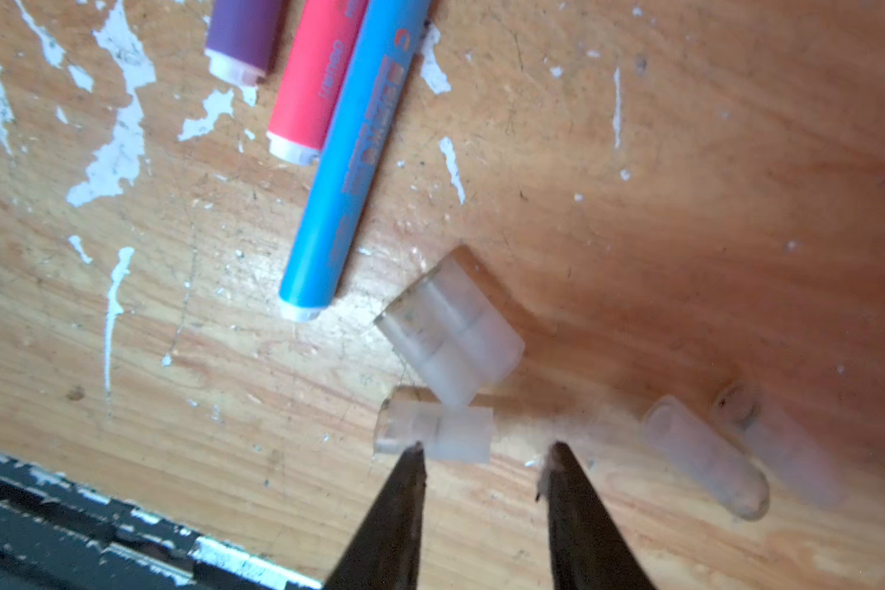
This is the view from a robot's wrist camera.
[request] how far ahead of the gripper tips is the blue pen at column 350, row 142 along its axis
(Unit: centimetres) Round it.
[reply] 5 centimeters
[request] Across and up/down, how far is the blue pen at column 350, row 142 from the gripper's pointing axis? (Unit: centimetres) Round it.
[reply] left by 4 centimeters / up by 6 centimeters
